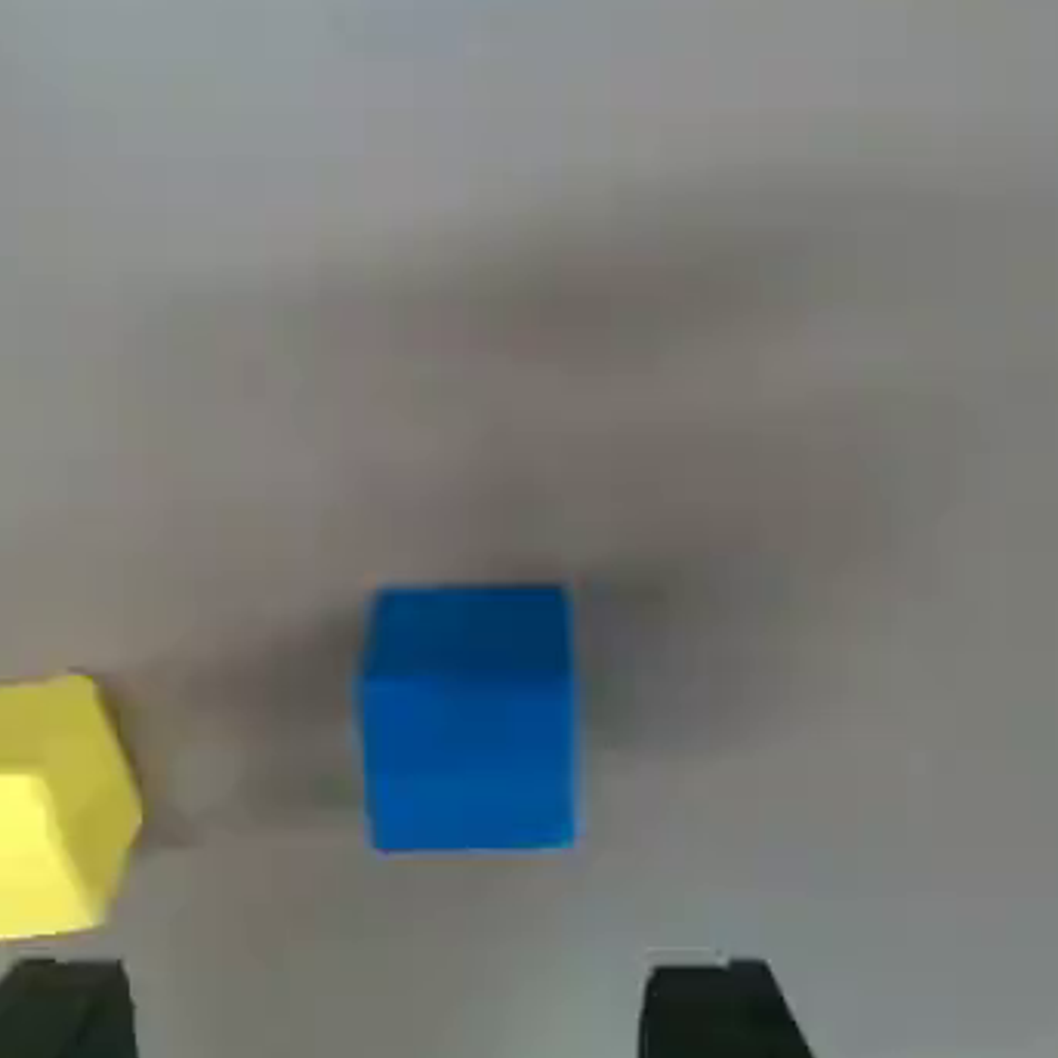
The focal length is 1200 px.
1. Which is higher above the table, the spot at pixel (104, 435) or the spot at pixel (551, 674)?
the spot at pixel (551, 674)
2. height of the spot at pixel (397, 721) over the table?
around 49 millimeters
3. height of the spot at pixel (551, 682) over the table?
around 49 millimeters
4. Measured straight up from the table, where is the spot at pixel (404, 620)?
around 18 millimeters
